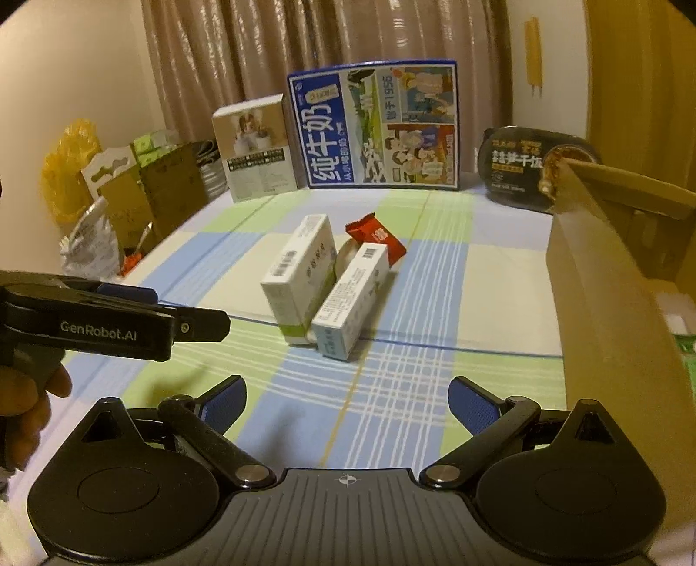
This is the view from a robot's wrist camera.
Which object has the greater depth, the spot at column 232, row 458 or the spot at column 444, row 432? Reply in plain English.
The farther one is the spot at column 444, row 432.
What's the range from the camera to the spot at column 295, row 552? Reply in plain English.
Approximately 38 mm.
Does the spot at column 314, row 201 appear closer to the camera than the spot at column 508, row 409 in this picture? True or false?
False.
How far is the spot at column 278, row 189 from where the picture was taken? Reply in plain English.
Estimated at 575 mm.
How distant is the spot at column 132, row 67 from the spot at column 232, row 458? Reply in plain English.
2079 mm
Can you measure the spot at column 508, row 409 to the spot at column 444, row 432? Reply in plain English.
I'd say 134 mm.
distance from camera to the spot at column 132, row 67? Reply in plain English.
About 1162 mm.
